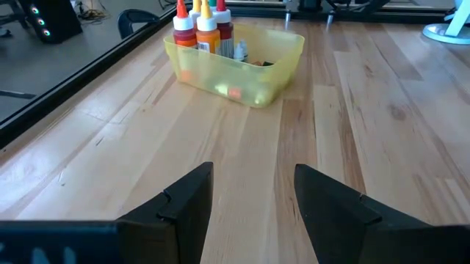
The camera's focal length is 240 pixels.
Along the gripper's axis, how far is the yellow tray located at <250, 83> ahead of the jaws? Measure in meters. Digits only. 0.223
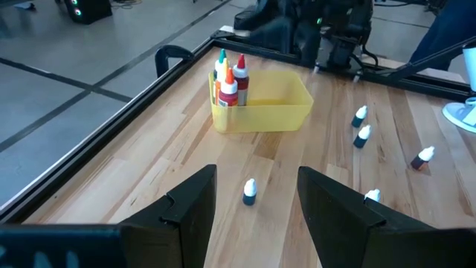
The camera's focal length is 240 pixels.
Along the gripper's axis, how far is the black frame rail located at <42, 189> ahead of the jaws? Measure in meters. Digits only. 0.184
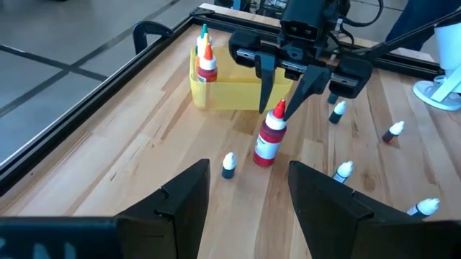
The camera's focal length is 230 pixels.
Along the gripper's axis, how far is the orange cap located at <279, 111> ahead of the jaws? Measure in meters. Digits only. 0.204
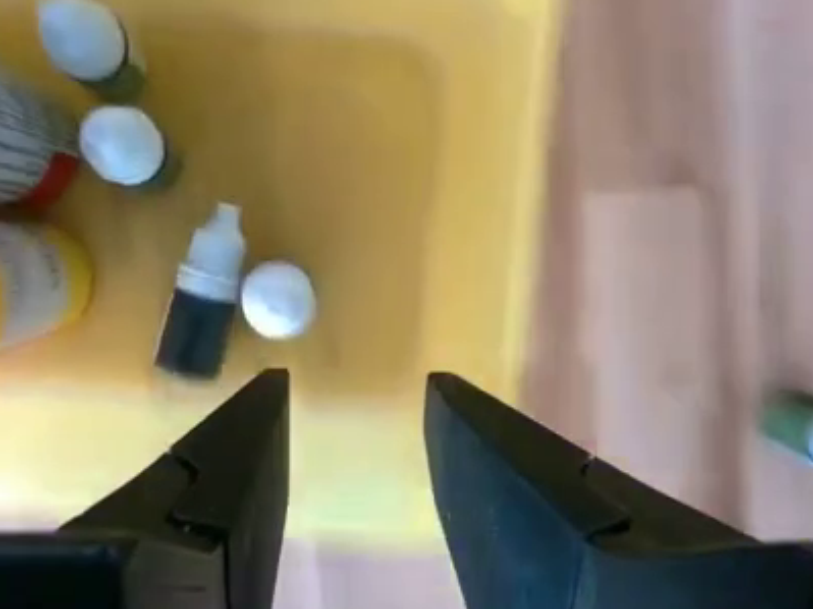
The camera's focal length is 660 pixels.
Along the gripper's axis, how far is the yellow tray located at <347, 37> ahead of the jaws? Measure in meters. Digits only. 0.107
